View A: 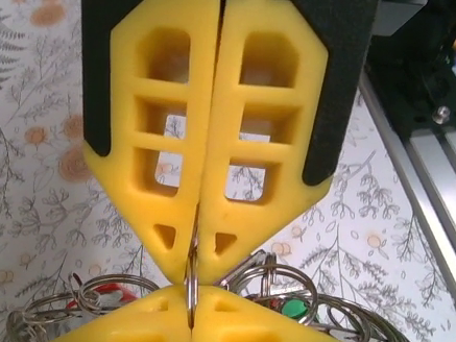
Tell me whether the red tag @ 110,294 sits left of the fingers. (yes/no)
yes
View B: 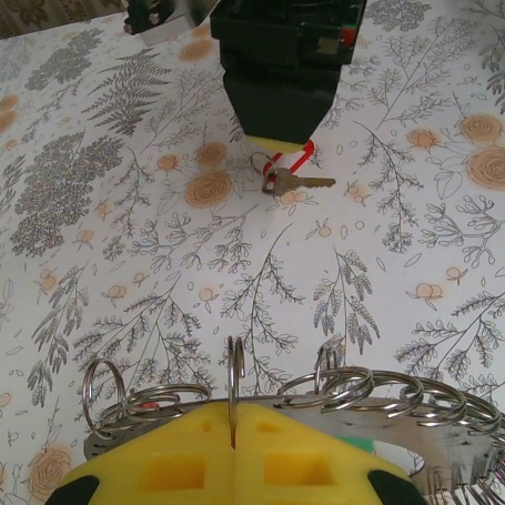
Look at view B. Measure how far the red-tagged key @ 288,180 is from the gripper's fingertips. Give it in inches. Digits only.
10.0
